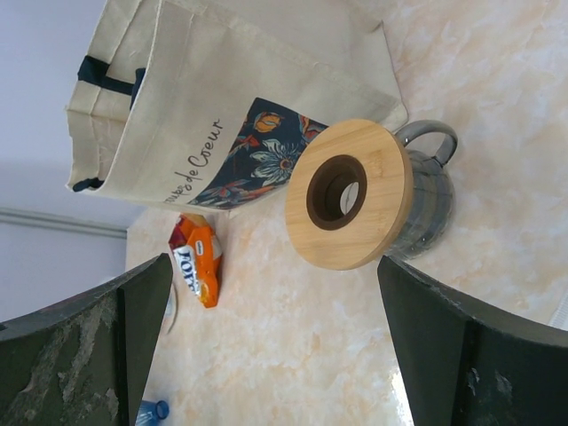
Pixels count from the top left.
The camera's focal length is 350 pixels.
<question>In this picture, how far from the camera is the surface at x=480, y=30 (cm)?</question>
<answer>31.9</answer>
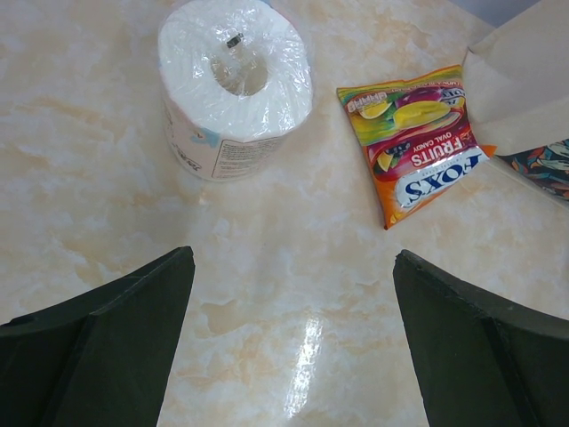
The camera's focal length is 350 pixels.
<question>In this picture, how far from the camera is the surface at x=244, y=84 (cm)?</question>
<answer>22.9</answer>
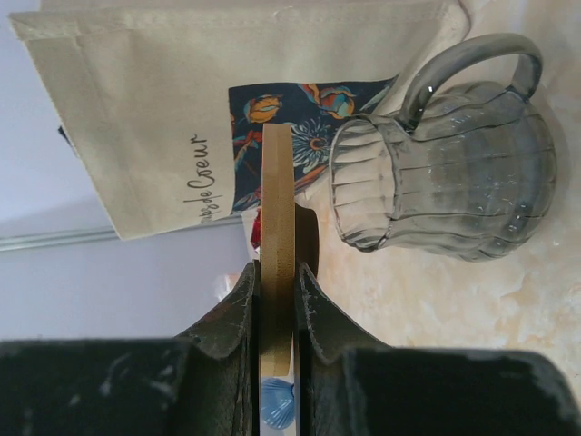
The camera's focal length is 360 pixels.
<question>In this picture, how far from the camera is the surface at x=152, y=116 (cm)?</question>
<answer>22.3</answer>
